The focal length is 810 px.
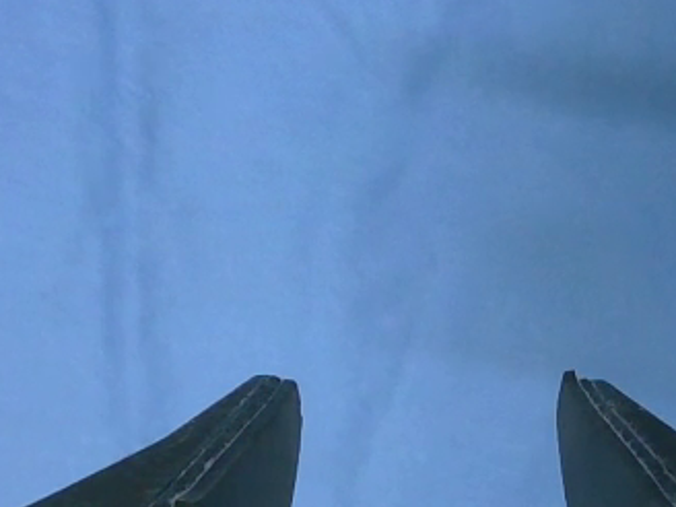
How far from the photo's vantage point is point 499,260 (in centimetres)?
24.6

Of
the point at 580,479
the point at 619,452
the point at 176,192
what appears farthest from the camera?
the point at 176,192

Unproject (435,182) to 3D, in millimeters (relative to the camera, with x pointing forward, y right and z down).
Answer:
(240, 29, -21)

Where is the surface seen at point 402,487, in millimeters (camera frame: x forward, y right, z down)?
(290, 24, 85)

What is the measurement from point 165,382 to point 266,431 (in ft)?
0.578

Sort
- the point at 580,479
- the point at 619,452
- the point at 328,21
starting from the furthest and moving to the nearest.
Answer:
the point at 328,21, the point at 580,479, the point at 619,452

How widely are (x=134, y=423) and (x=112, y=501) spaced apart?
0.739ft

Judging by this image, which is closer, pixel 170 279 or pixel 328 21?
pixel 328 21

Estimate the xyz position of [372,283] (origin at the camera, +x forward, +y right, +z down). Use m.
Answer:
(0.259, 0.011, 0.010)

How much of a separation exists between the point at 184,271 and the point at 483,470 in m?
0.123

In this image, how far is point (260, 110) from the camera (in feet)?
0.798

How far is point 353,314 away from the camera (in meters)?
0.265

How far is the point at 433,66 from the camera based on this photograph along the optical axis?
0.742 ft

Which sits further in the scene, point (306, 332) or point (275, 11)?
point (306, 332)

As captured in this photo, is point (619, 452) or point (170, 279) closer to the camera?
point (619, 452)

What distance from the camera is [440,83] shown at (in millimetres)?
228

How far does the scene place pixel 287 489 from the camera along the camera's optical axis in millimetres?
144

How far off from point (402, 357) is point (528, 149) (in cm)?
8.2

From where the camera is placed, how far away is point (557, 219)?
0.236 meters

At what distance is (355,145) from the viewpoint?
0.241m

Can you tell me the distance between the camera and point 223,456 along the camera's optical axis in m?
0.103

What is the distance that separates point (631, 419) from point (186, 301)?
7.48 inches

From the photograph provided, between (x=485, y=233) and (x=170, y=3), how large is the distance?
112 mm
